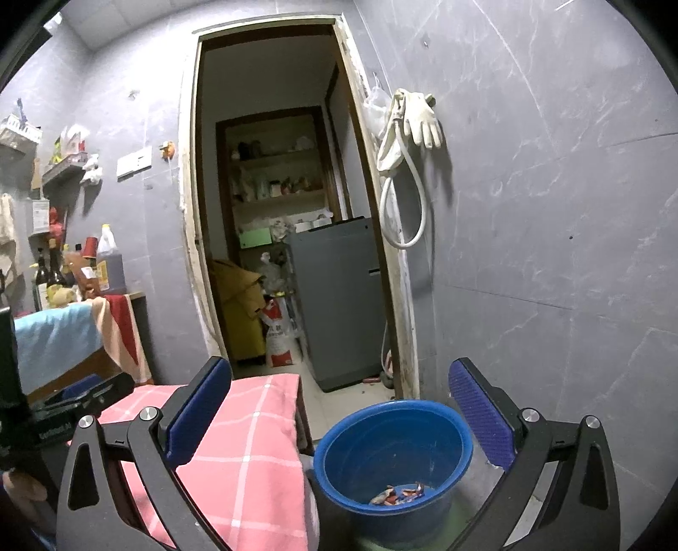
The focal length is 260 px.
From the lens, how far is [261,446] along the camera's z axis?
29.8 cm

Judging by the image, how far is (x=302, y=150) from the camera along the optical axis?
2.041m

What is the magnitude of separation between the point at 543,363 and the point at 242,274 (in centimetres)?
174.2

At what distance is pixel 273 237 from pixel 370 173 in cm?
118.4

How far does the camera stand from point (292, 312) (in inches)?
71.66

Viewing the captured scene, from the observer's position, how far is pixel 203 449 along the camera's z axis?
294 mm

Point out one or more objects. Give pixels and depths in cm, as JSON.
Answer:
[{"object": "looped white hose", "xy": [403, 204], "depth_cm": 89.9}, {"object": "grey wall", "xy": [551, 212], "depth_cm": 37.7}, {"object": "grey appliance", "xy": [339, 297], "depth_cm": 128.2}, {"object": "white glove", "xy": [420, 117], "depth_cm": 62.1}, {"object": "blue bucket", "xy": [394, 449], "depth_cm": 48.8}]

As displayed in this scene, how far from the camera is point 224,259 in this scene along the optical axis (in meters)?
1.955

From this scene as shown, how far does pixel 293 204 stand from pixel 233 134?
2.937 feet

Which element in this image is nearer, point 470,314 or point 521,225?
point 521,225

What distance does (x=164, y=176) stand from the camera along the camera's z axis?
0.741m

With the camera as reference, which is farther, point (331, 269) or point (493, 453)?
point (331, 269)

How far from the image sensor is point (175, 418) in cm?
6.4

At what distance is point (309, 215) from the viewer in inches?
84.42

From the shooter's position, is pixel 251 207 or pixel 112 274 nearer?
pixel 112 274

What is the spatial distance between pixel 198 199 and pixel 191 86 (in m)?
0.521

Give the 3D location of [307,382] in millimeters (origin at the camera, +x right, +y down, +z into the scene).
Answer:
(-173, 606, 1490)

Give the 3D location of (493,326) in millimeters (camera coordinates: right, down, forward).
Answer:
(441, 125, 626)
